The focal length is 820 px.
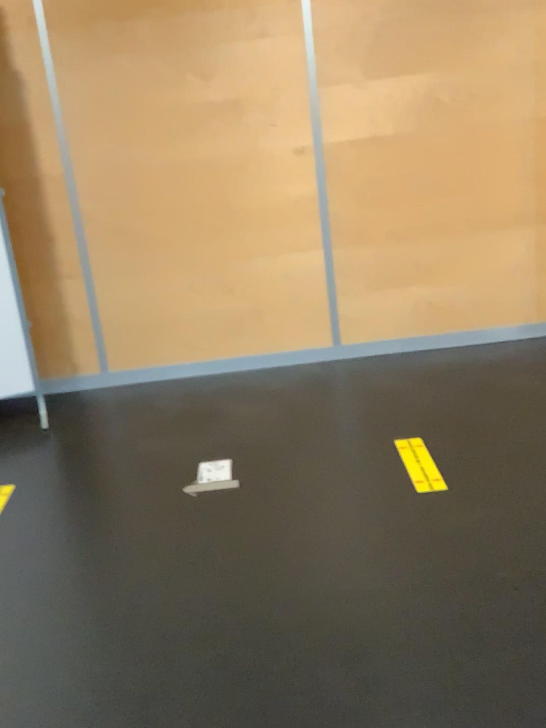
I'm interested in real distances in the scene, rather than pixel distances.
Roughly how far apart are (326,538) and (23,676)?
958 mm

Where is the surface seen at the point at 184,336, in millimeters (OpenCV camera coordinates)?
(-439, -138, 4044)

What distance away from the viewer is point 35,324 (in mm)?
3985

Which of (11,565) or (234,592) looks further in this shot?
(11,565)

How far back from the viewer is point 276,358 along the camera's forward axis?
4.07 m

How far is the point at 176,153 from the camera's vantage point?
12.2 ft

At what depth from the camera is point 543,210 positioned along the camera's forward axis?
12.7ft

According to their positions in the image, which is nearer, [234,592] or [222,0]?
[234,592]

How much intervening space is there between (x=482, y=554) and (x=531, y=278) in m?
1.96

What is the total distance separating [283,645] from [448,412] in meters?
1.51

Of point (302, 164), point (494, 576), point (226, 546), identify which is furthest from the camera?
point (302, 164)

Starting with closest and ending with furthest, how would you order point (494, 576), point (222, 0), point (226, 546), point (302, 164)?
point (494, 576), point (226, 546), point (222, 0), point (302, 164)

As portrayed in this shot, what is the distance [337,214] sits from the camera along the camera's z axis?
12.6ft

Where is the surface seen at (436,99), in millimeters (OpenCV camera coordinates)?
(749, -1211, 3685)

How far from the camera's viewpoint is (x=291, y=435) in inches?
132

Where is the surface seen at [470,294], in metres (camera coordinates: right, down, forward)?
(0.97, -0.34, 4.01)

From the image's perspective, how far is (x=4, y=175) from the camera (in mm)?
3650

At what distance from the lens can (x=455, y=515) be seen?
8.69ft

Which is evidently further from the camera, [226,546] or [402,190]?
[402,190]

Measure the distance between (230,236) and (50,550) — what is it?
5.78ft

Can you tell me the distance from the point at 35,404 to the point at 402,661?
7.67 feet

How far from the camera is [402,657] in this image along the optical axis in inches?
81.3

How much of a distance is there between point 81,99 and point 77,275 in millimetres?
826
